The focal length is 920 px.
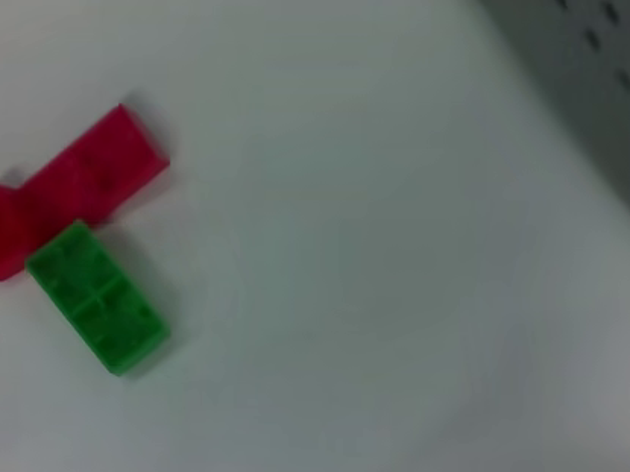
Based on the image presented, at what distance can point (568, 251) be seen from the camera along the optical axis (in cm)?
22.0

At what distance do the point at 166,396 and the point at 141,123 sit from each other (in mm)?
66

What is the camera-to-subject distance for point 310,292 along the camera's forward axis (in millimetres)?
214

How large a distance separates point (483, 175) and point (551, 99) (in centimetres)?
2.3

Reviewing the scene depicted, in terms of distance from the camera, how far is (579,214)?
222 mm

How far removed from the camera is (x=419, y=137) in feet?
0.737

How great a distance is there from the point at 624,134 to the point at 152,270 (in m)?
0.107

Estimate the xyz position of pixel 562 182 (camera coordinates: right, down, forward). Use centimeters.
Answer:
(5.9, -1.3, 22.3)

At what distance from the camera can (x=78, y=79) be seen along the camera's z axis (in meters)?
0.224

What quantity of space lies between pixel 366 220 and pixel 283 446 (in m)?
0.056

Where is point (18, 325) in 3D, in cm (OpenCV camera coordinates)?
(-6.8, 2.1, 20.8)

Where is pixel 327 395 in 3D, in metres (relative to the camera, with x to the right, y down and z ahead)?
(0.003, 0.036, 0.208)

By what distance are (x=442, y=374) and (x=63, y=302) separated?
8.7 cm

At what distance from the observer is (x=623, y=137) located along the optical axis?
19.5 cm

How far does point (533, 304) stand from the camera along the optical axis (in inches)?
8.50

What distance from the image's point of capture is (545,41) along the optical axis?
0.655ft

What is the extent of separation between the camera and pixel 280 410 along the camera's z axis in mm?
207

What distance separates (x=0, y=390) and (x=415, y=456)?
3.72 inches
